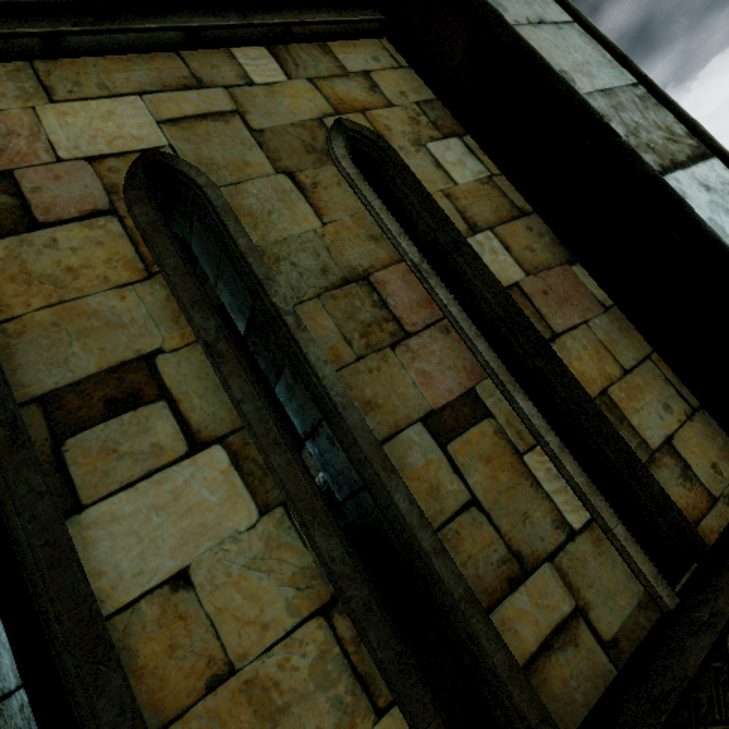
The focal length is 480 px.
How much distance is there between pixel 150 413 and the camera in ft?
4.94

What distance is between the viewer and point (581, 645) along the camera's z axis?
5.51ft

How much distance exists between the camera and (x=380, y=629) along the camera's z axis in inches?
57.0

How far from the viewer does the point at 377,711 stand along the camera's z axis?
139cm

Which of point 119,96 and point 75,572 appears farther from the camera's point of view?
point 119,96

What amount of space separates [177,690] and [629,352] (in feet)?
7.52

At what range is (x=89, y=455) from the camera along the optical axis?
140 cm

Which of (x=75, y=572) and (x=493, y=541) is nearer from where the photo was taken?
(x=75, y=572)

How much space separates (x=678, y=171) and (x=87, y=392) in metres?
2.67

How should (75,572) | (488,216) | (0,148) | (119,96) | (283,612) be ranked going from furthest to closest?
(488,216), (119,96), (0,148), (283,612), (75,572)

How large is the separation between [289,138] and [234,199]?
521mm

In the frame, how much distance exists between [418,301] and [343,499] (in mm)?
877

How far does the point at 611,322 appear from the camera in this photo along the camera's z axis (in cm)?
246

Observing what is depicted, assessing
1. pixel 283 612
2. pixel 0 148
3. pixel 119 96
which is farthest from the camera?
pixel 119 96

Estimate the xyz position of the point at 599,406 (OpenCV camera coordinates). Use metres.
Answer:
(1.03, 0.18, 2.18)

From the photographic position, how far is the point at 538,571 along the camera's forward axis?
174 cm

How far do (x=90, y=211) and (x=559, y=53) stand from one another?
94.3 inches

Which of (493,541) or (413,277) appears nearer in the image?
(493,541)

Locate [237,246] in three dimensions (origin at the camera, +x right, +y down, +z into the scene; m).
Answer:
(-0.51, -0.47, 1.85)

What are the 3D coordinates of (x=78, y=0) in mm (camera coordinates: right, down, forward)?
(-1262, -1608, 1963)

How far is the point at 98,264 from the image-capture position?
65.0 inches

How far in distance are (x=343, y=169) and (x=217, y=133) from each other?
60cm

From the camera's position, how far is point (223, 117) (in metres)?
2.17
